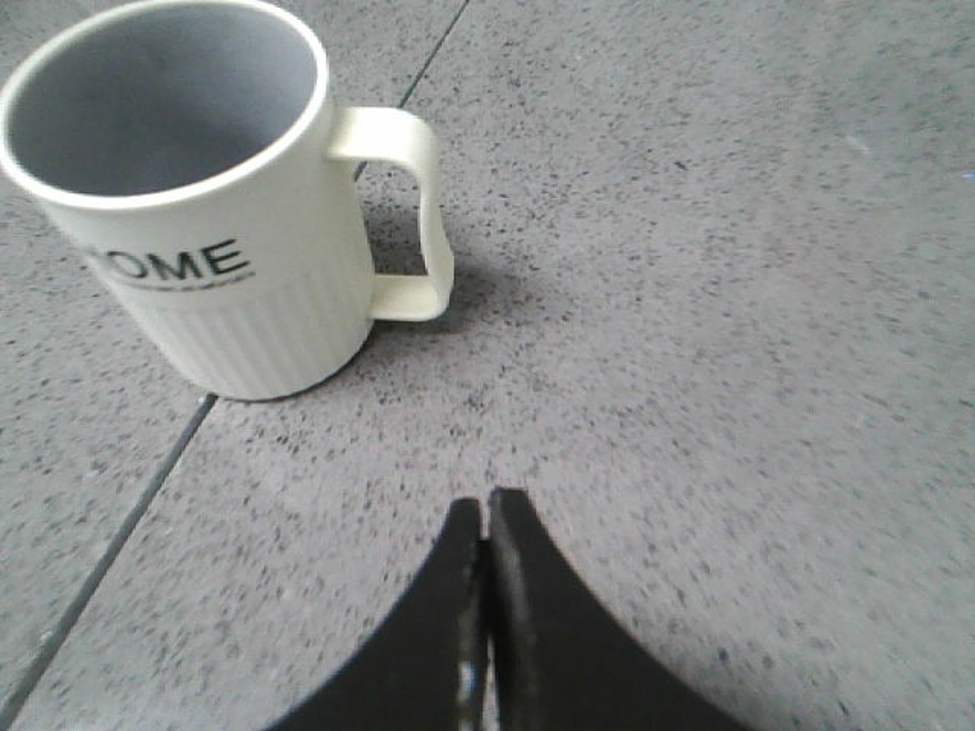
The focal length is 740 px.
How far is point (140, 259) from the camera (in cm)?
17.0
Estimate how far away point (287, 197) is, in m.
0.170
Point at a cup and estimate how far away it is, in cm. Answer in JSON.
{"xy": [177, 133], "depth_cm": 21.2}
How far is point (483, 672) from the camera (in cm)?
8.0
